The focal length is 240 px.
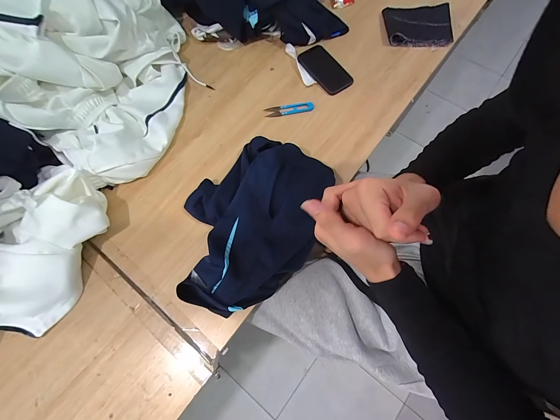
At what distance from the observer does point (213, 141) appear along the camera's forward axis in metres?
0.579

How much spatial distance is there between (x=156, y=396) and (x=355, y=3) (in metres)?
1.051

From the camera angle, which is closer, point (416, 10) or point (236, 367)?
point (416, 10)

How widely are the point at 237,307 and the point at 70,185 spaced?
1.264 feet

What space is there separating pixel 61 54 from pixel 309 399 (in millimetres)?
1450

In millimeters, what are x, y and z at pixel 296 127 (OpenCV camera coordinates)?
(39, -199, 583)

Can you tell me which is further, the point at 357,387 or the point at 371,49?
the point at 357,387

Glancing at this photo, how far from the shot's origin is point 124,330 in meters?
0.453

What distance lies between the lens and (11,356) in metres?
0.443

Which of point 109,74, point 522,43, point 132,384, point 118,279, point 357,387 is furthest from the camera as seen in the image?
point 522,43

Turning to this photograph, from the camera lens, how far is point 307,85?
2.013 feet

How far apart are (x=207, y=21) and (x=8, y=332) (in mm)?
838

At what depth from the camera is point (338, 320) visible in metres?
0.453

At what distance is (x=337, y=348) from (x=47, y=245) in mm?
561

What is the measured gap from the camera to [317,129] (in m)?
0.583

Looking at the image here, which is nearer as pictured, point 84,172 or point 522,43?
point 84,172

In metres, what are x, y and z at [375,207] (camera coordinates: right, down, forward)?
(0.101, -0.003, 0.255)

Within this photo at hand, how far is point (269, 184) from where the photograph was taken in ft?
1.523

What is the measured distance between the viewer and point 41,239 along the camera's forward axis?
43.6 centimetres

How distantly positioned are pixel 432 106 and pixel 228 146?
5.168 feet

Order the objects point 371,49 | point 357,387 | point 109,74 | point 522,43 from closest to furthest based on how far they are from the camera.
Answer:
point 109,74
point 371,49
point 357,387
point 522,43

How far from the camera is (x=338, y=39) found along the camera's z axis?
663 millimetres

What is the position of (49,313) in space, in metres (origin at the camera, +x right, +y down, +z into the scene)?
(-0.434, 0.194, 0.456)
